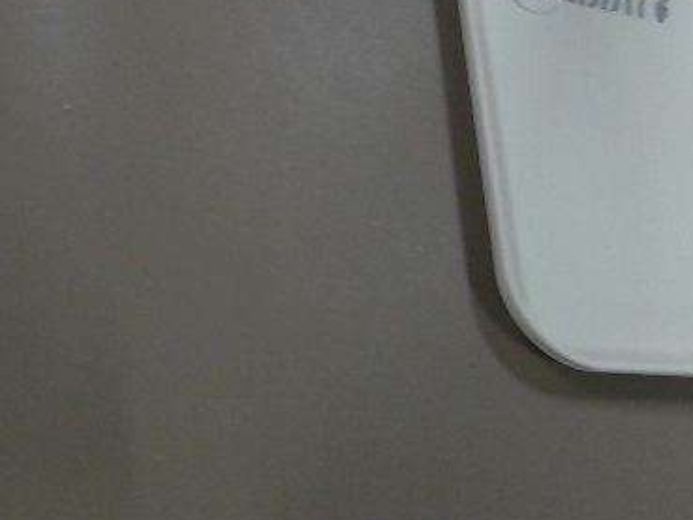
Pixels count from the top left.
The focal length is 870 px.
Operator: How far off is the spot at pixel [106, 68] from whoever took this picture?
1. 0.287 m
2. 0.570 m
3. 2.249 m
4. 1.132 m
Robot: 1
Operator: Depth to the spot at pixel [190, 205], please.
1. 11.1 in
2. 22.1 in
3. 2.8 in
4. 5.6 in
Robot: 1
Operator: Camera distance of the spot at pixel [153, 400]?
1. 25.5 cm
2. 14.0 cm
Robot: 1
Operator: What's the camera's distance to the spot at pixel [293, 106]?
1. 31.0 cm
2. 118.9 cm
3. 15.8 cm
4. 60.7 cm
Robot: 1
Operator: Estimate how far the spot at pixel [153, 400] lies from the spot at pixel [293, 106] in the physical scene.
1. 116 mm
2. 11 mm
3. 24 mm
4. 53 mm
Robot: 1
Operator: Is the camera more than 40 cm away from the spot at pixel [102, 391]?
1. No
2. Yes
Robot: 1
